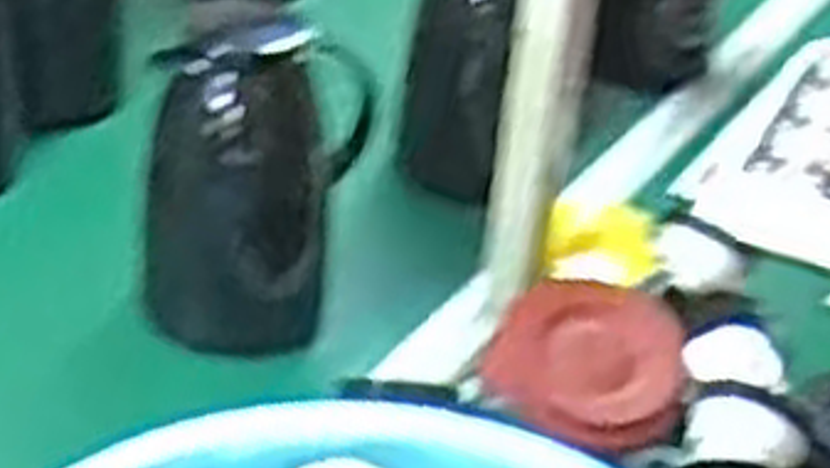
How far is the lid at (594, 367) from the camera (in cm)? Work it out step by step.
Edge pixels: (477, 371), (686, 371)
Physical size ≈ 13.2 cm
Size in the image = 686 - 477 = 209 px
Focal length ≈ 1770 px
Distance = focal length × physical size / size in the image = 1770 × 13.2 / 209 = 111.8 cm
